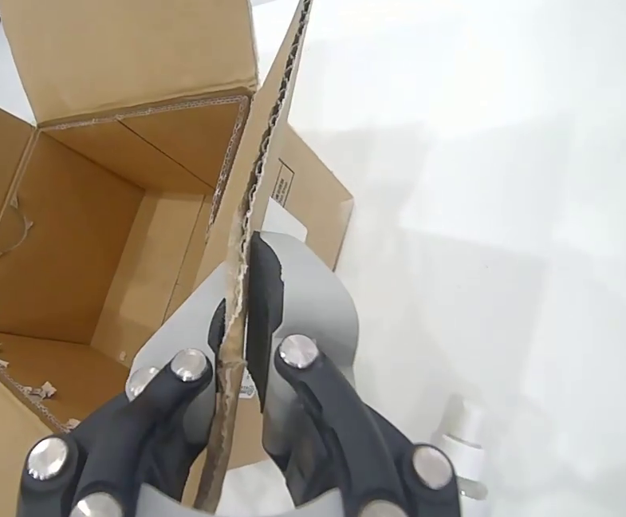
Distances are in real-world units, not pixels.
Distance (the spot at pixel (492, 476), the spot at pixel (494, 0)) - 38 centimetres
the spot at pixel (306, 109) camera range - 41 centimetres
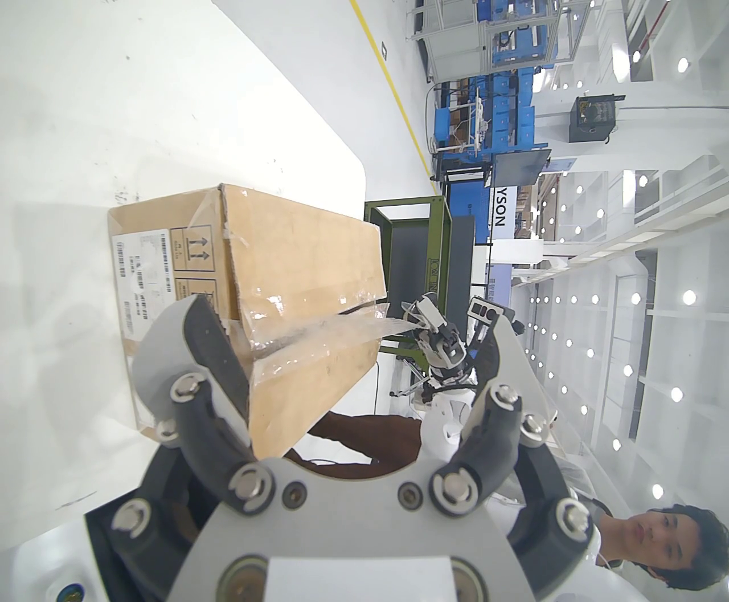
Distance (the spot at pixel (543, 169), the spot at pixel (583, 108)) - 119 centimetres
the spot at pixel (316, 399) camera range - 31 centimetres
